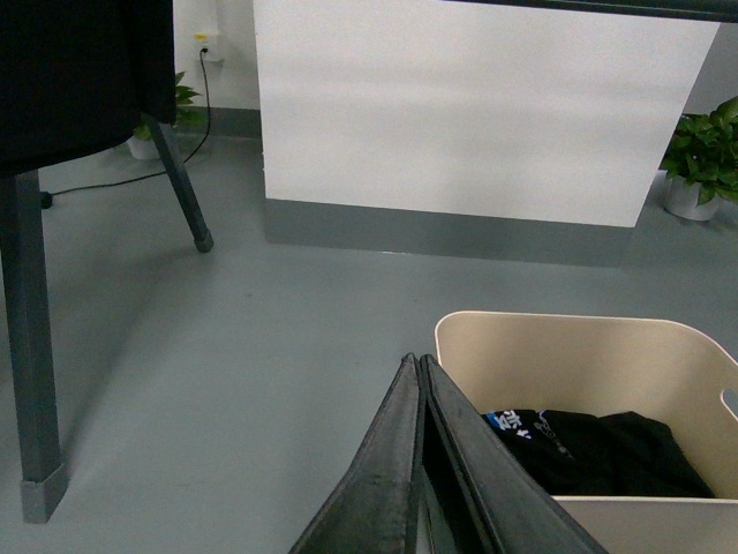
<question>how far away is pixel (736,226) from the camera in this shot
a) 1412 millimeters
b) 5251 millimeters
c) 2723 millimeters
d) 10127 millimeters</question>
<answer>a</answer>
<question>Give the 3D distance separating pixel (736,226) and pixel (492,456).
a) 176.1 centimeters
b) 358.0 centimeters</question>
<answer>a</answer>
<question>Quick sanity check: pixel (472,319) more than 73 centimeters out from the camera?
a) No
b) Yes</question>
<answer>a</answer>
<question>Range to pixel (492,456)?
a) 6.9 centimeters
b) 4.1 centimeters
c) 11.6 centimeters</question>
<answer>a</answer>
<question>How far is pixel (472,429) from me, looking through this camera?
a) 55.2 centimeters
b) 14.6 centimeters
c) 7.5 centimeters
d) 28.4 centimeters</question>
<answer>c</answer>
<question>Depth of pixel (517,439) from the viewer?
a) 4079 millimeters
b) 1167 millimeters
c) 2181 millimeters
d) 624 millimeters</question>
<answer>d</answer>
